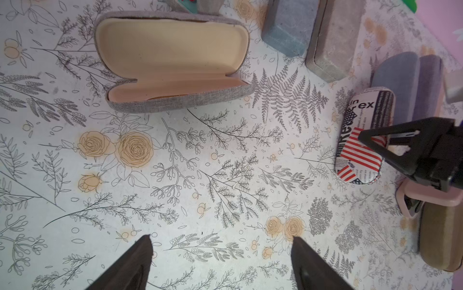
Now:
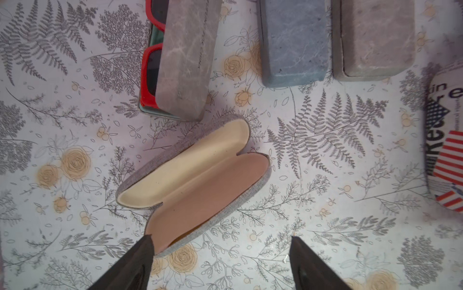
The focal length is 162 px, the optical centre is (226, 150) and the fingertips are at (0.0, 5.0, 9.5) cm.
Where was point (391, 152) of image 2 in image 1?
[322, 133]
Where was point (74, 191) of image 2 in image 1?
[11, 9]
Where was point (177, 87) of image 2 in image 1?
out of view
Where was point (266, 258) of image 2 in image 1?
[219, 179]
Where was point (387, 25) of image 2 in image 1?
[343, 42]
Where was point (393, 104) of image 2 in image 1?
[330, 103]
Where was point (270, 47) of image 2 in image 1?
[279, 3]
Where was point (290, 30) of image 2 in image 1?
[295, 2]
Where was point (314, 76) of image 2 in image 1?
[299, 46]
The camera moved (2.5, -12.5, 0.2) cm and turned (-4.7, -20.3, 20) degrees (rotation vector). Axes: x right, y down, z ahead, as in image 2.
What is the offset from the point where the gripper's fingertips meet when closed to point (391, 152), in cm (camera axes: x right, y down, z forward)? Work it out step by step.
In image 1: (322, 133)
Lens distortion: small
Without the rotation = (322, 133) rotated by (4.7, 20.3, -20) degrees = (407, 54)
Disparity in y = 54 - 152 = -98 px
Pixels from centre = 54 - 150 = -96 px
Depth = (focal length · move down - pixels from centre · move ahead) / disparity = (162 · (-12.5) - (-96) · 0.2) / (-98) = (-2025 - (-19.2)) / (-98) = -2005.8 / (-98) = 20.5 cm
Right of the camera = (x - centre x) · depth / focal length = (391 - 226) · 20.5 / 162 = 20.9 cm
Down from the camera = (y - centre y) · depth / focal length = (152 - 150) · 20.5 / 162 = 0.3 cm
Offset = (right, down, depth) - fingertips = (20.9, 0.3, 20.5) - (0.0, 5.0, 9.5) = (20.9, -4.7, 11.0) cm
Is that point where the fingertips would close? no
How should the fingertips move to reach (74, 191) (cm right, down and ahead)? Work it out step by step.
In image 1: (11, 9)
Lens distortion: small, but non-square pixels can throw off triangulation
Estimated depth ≈ 21.4 cm
Right of the camera ≈ -20.0 cm
Down from the camera ≈ 5.0 cm
Offset = (right, down, depth) - fingertips = (-20.0, 5.0, 21.4) - (0.0, 5.0, 9.5) = (-20.0, 0.0, 11.9) cm
Is that point where the fingertips would close? no
